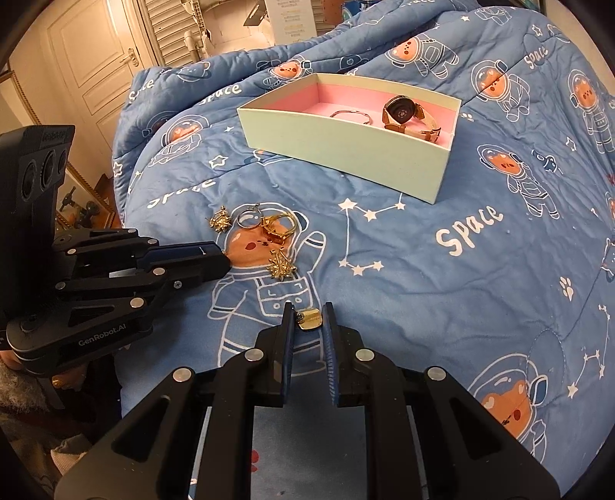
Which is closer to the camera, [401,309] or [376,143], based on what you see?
[401,309]

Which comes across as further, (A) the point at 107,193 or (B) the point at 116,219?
(A) the point at 107,193

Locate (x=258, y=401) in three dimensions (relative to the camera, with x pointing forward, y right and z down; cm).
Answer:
(6.5, -1.6, 5.0)

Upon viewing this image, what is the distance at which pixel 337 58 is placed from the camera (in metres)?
0.288

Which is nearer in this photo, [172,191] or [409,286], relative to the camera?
[409,286]

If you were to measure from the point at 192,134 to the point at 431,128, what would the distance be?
11.66 inches

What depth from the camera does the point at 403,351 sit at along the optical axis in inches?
4.13

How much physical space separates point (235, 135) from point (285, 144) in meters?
0.090

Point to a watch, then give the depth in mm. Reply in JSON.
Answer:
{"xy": [403, 114], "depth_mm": 221}

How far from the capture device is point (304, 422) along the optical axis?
0.087 meters

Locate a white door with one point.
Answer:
[96,57]

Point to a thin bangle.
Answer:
[350, 114]

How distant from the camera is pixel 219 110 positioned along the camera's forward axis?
0.290 m

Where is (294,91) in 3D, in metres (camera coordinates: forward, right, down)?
(0.250, -0.016, -0.196)

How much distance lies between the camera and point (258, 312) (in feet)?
0.409

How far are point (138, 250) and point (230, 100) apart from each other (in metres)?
0.287

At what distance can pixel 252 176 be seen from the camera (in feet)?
0.667

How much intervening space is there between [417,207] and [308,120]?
0.353 feet

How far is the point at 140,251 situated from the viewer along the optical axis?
0.127 metres

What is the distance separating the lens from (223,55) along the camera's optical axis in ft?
0.917
